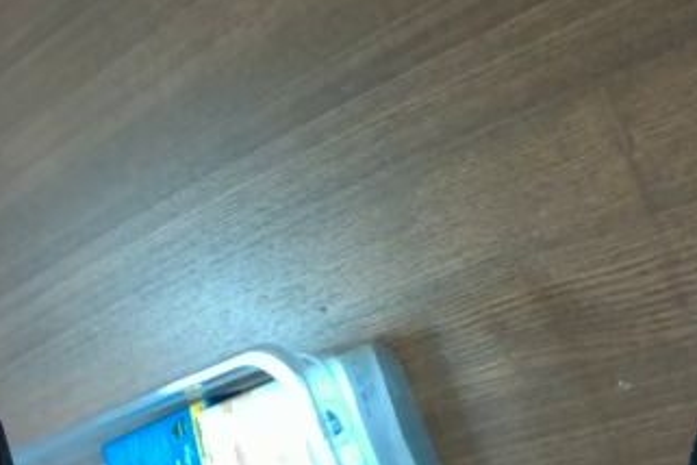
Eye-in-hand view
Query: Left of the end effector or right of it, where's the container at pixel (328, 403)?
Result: Left
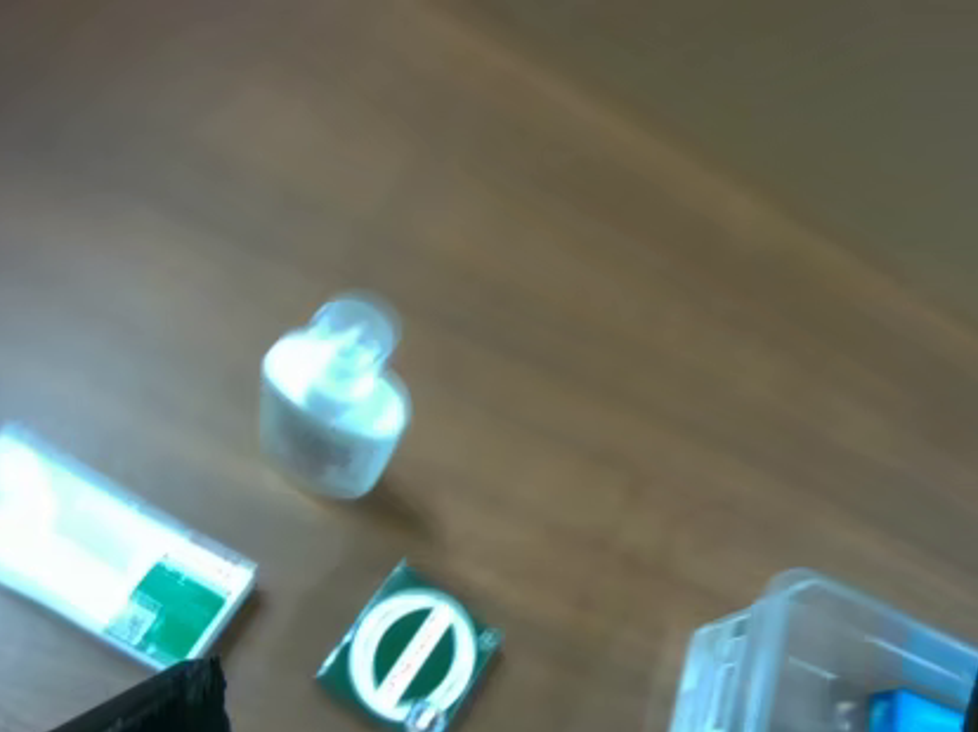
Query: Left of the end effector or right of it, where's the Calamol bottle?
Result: Left
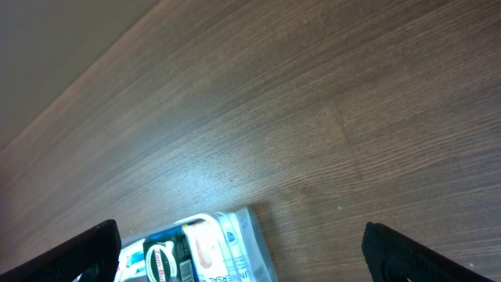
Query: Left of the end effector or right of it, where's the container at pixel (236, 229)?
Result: Left
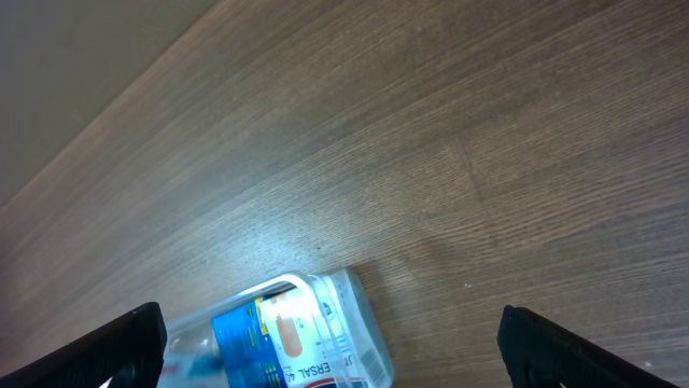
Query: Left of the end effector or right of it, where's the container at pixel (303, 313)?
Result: Left
